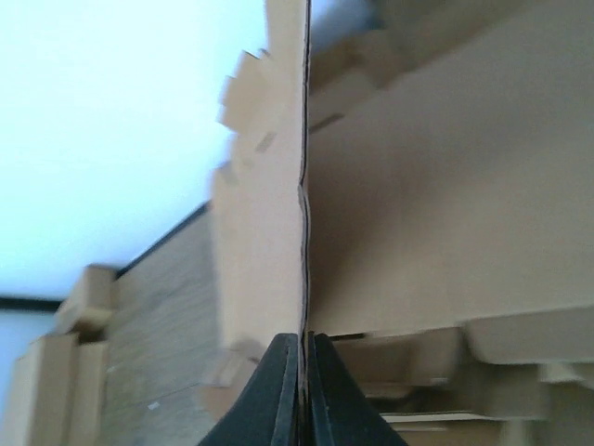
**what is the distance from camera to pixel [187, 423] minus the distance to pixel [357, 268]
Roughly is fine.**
Approximately 6 in.

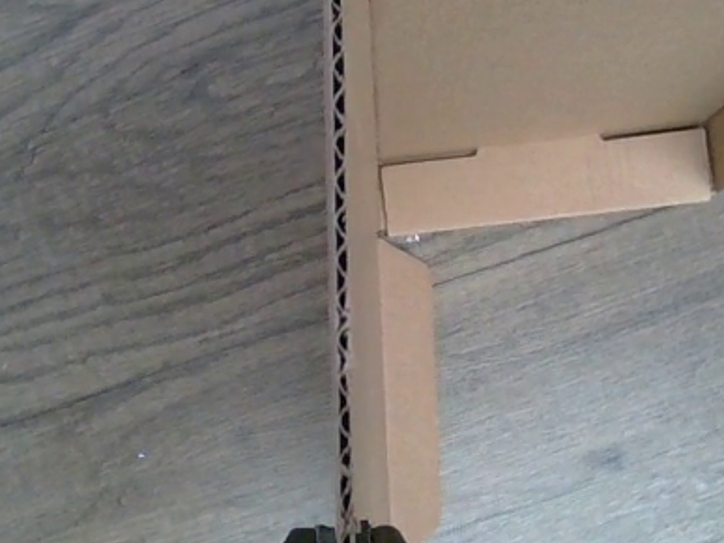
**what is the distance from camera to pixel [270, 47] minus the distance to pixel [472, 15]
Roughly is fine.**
Approximately 6 in.

